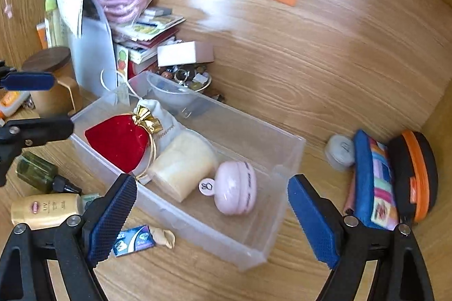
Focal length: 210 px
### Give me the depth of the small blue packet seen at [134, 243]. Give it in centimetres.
18.9 cm

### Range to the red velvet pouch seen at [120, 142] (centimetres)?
23.0 cm

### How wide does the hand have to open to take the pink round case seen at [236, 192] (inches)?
2.2 in

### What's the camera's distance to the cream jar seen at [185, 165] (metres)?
0.218 m

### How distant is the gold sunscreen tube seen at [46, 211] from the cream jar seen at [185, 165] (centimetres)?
17.6 cm

